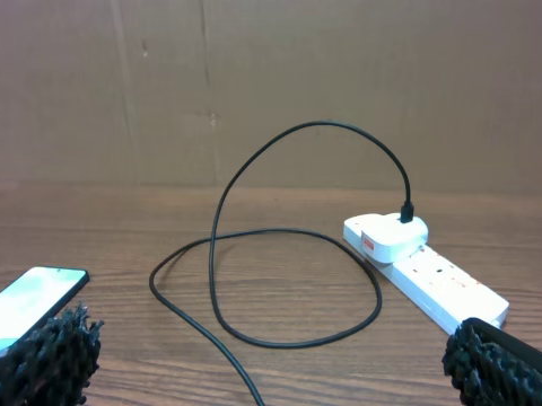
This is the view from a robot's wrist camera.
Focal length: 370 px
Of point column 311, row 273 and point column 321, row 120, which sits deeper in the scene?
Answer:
point column 321, row 120
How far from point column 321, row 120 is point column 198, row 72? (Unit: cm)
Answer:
20.9
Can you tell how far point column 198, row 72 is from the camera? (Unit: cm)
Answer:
58.1
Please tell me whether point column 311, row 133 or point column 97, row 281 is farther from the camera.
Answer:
point column 311, row 133
